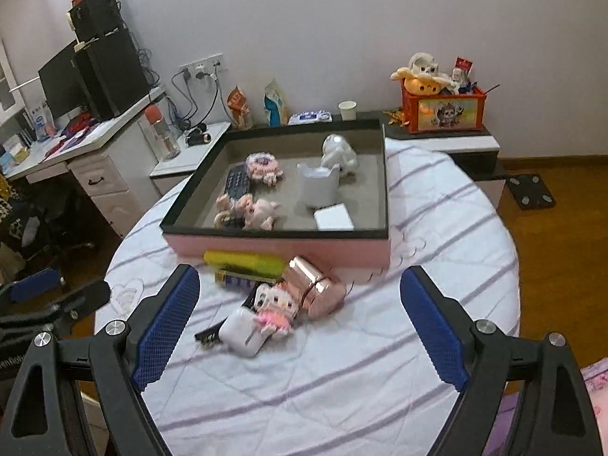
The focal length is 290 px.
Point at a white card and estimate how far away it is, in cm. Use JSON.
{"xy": [334, 219], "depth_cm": 33.2}
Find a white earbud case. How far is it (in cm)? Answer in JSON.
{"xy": [244, 332], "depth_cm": 24.9}
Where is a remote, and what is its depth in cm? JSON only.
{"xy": [236, 184], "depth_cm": 43.5}
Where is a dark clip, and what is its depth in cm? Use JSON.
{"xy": [210, 335], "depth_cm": 25.9}
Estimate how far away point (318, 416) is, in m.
0.187
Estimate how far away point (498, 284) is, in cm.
23.6
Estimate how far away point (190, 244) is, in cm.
34.4
